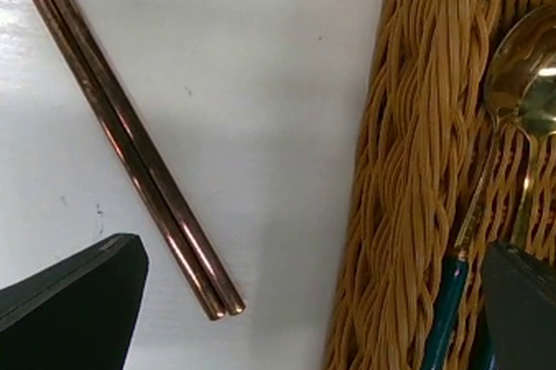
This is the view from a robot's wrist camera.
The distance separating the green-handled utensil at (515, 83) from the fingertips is 118mm.
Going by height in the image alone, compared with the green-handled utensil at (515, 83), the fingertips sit lower.
